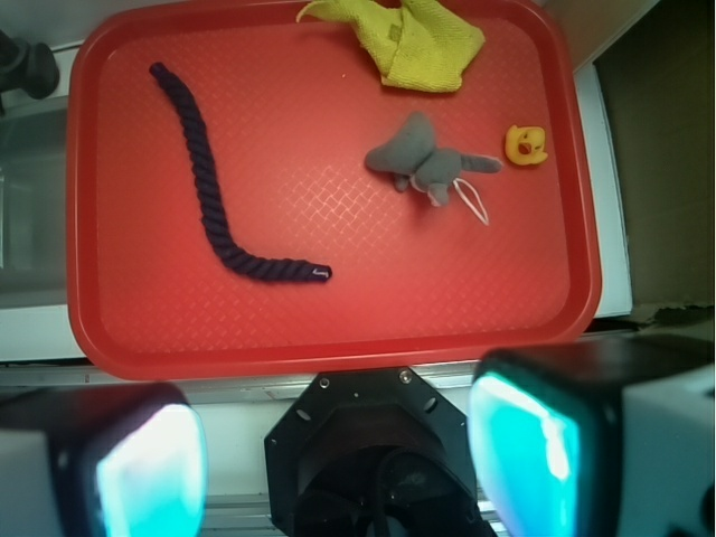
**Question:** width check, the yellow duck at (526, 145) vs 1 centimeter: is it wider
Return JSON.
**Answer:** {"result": true}

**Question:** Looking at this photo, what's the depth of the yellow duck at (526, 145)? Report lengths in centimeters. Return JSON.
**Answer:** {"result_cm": 27.9}

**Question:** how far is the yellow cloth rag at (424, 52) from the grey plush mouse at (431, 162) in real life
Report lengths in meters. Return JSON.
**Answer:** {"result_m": 0.100}

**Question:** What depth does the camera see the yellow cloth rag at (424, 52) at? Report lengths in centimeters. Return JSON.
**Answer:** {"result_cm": 28.3}

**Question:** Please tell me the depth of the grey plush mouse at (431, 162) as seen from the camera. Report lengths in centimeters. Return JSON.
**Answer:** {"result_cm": 25.8}

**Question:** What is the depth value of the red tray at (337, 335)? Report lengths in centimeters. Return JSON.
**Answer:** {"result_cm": 28.6}

